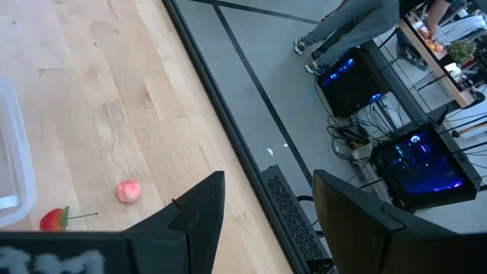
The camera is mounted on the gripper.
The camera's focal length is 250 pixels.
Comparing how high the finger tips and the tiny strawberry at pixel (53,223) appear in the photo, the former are higher.
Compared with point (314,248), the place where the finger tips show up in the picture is higher.
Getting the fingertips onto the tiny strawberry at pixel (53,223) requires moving 221 millimetres to the left, 127 millimetres down and 123 millimetres forward.
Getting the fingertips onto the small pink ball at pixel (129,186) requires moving 159 millimetres to the left, 115 millimetres down and 181 millimetres forward.
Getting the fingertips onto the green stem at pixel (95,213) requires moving 196 millimetres to the left, 140 millimetres down and 157 millimetres forward.
